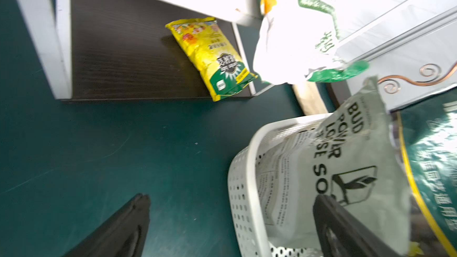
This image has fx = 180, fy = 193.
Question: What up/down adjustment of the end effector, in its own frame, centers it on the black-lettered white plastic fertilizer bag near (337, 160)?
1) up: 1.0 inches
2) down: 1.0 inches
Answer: 2)

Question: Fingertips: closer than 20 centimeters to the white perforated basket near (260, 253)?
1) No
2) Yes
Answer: 2)

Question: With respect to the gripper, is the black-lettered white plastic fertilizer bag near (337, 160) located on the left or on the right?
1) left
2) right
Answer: 2)

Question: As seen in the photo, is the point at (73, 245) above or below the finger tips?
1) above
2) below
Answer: 2)

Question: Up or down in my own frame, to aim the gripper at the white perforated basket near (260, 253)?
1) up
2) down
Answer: 2)

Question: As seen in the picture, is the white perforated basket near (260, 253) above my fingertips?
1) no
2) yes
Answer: 1)

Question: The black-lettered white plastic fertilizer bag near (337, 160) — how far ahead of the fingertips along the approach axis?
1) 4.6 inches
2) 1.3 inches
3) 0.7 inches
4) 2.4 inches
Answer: 4)

